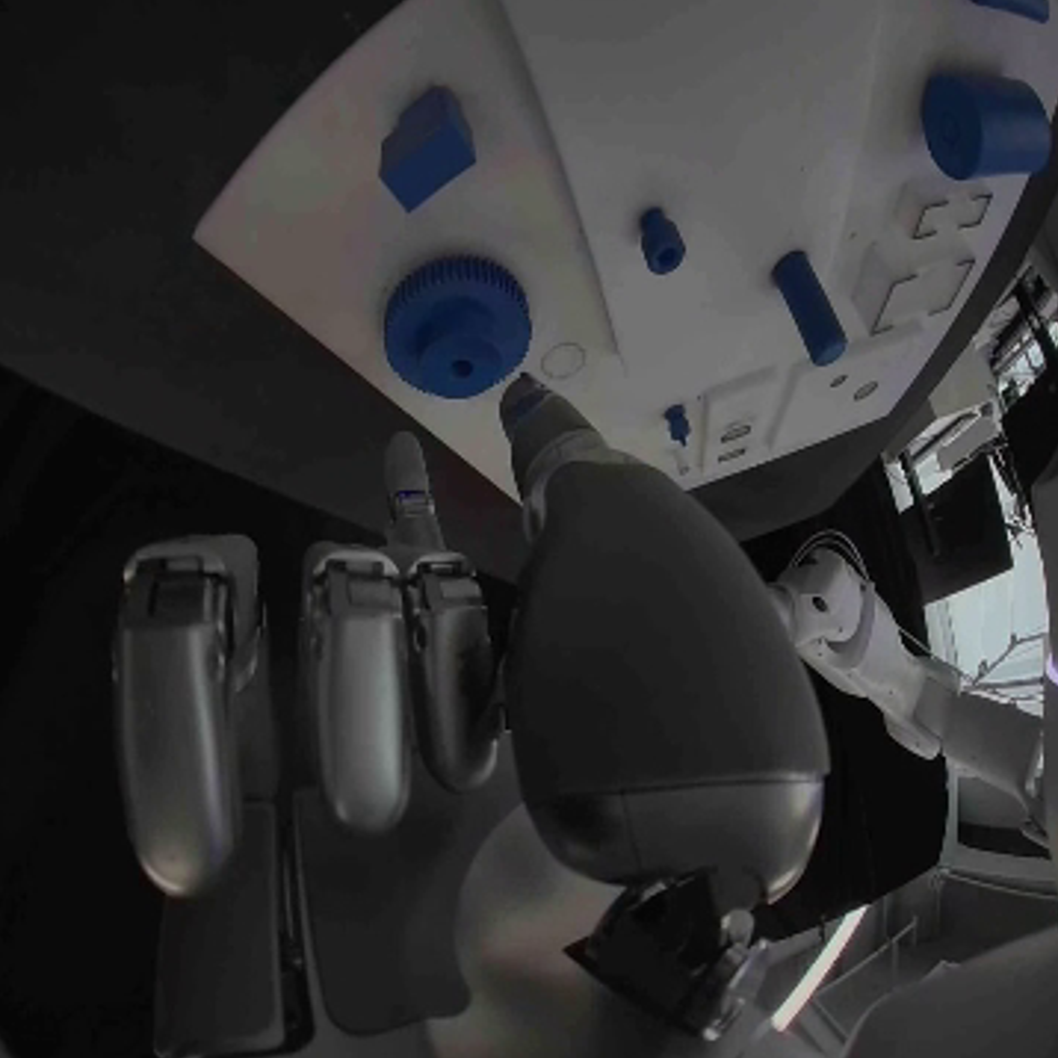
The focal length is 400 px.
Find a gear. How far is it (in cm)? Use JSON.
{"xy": [456, 323], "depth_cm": 13.9}
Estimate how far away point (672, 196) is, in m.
0.107
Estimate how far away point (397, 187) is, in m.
0.085
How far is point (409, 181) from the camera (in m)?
0.084
